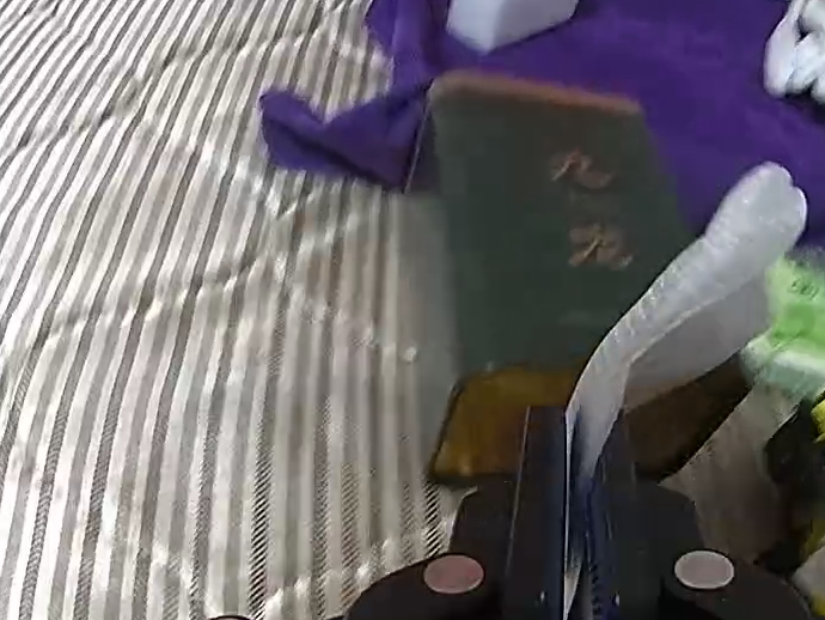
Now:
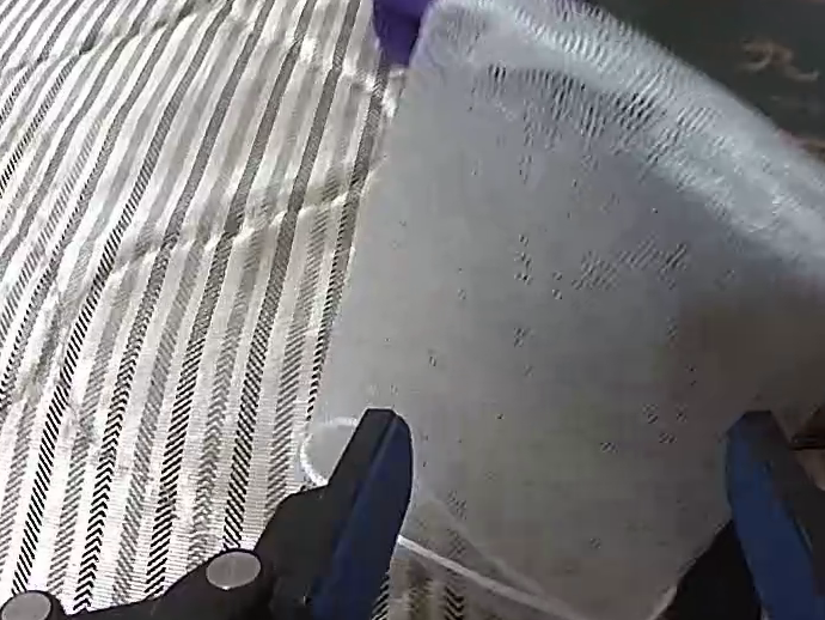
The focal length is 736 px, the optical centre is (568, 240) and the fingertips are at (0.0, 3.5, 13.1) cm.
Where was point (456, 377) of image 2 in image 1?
[321, 426]
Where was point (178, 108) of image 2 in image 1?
[101, 201]
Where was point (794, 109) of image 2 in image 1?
[582, 211]
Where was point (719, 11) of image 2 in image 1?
[533, 127]
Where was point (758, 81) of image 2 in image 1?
[555, 188]
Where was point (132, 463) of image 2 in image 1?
[66, 489]
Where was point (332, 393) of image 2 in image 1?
[224, 437]
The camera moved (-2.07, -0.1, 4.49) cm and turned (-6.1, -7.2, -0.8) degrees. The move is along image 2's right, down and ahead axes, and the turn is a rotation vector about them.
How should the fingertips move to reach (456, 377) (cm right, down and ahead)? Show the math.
Match in image 1: (321, 426)
Lens distortion: too large to triangulate
Estimated depth ≈ 12.2 cm
Right of the camera = (x - centre x) * depth / focal length = (456 - 568) * 12.2 / 736 = -1.9 cm
Down from the camera = (y - centre y) * depth / focal length = (377 - 240) * 12.2 / 736 = 2.3 cm
Offset = (right, down, depth) - fingertips = (-1.9, 2.3, 12.2) - (0.0, 3.5, 13.1) = (-1.9, -1.2, -0.9) cm
Between the fingers? maybe
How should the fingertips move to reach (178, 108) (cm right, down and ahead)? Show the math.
Match in image 1: (101, 201)
Lens distortion: too large to triangulate
Estimated depth ≈ 20.0 cm
Right of the camera ≈ -11.9 cm
Down from the camera ≈ -4.0 cm
Offset = (right, down, depth) - fingertips = (-11.9, -4.0, 20.0) - (0.0, 3.5, 13.1) = (-11.9, -7.5, 6.9) cm
Between the fingers? no
